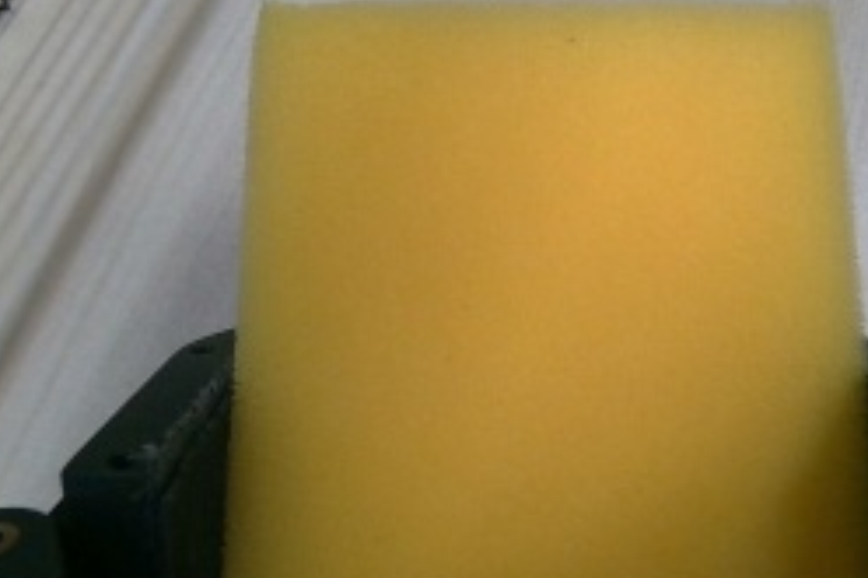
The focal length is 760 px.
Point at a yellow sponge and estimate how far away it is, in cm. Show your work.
Position in the image: (554, 548)
Edges: (239, 373), (862, 373)
Size in the image = 862 - 239 = 623 px
Real size: about 6.7 cm
Distance from the camera = focal length * real size / size in the image = 760 * 6.7 / 623 = 8.2 cm
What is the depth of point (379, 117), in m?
0.082
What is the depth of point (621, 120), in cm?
8.1
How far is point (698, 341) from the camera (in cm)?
7.9
